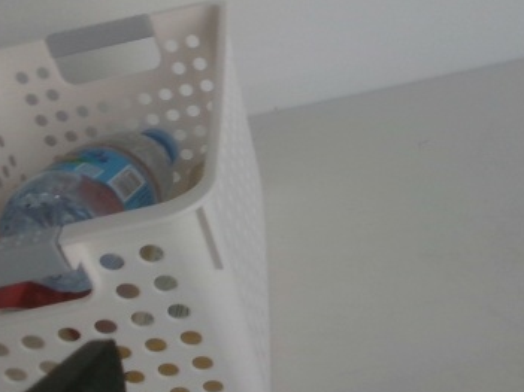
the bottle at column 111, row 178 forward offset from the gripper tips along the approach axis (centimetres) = 25.2
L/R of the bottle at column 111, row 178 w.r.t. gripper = left
